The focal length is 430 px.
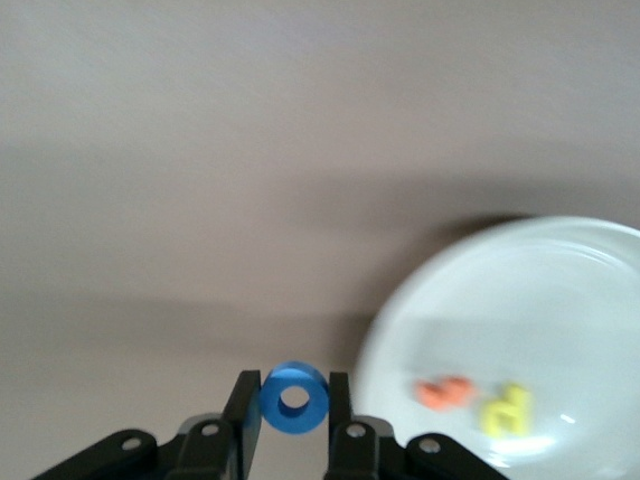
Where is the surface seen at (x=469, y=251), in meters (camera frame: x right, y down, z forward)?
(0.074, 0.006, 0.213)

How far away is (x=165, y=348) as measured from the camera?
25.5cm

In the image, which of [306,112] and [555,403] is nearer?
[306,112]

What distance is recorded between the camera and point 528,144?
22.1 cm

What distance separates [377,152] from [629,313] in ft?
0.549

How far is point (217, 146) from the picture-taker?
22.5cm

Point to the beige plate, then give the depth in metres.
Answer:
(591, 295), 0.235 metres

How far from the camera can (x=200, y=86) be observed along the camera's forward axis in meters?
0.217

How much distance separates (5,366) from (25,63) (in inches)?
6.90

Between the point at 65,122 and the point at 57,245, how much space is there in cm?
6.7

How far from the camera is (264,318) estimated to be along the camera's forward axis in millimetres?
249

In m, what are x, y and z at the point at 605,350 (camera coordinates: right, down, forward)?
(0.165, 0.064, 0.245)

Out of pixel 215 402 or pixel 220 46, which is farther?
pixel 215 402

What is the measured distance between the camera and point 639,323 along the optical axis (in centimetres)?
23.8

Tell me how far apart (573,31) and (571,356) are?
0.175 m

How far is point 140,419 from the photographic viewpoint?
26.8 centimetres

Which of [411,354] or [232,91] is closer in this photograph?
[232,91]

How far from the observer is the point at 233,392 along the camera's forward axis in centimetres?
14.2
